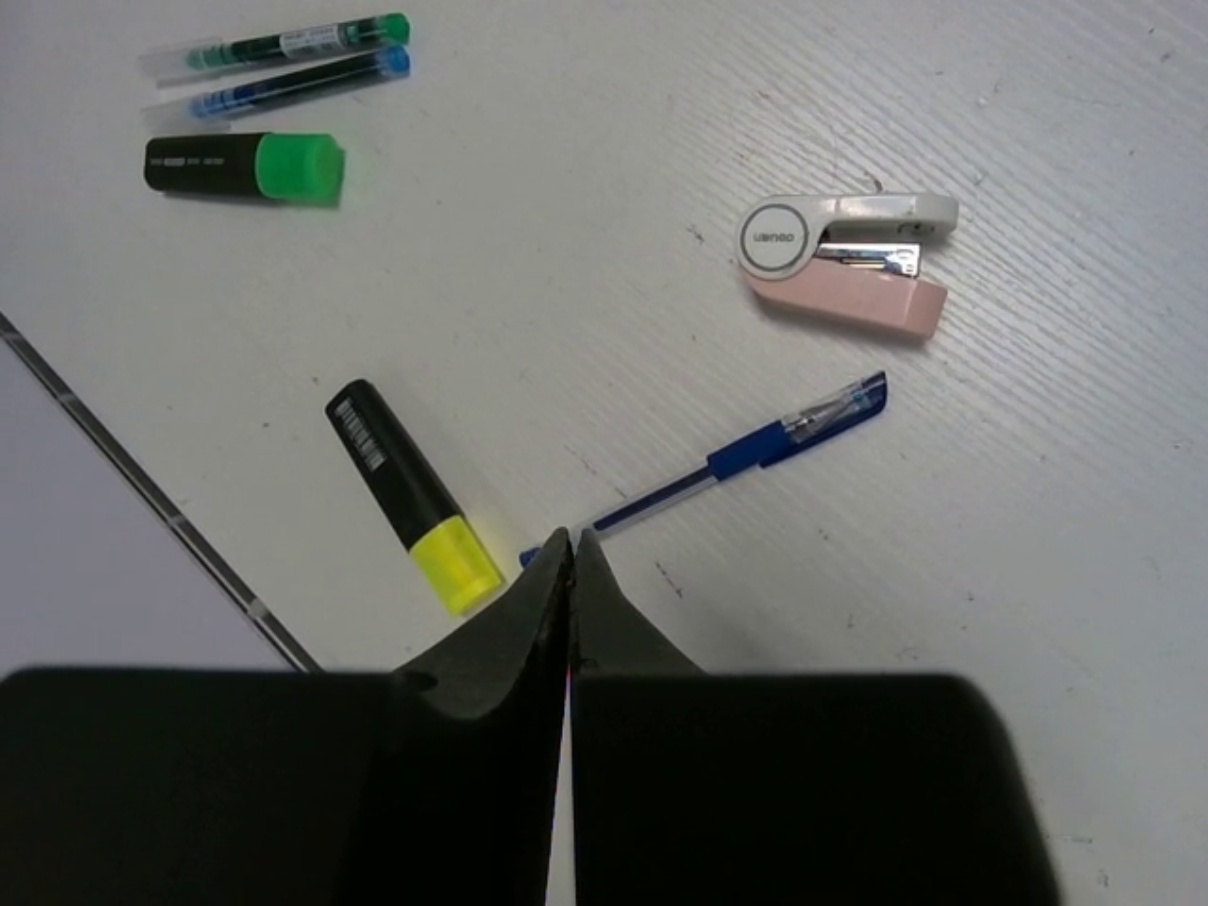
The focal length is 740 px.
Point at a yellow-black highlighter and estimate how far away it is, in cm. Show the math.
Pixel: (425, 518)
Endpoints: (384, 513), (437, 477)
Span in pixels = sqrt((437 - 384)^2 + (513 - 477)^2) = 64 px
Physical span: about 2.6 cm
Depth = focal length * physical span / span in pixels = 740 * 2.6 / 64 = 30.1 cm
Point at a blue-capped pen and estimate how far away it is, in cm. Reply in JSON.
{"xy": [789, 435], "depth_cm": 25.1}
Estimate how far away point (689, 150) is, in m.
0.263
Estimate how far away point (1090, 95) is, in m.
0.221
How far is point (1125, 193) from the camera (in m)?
0.219
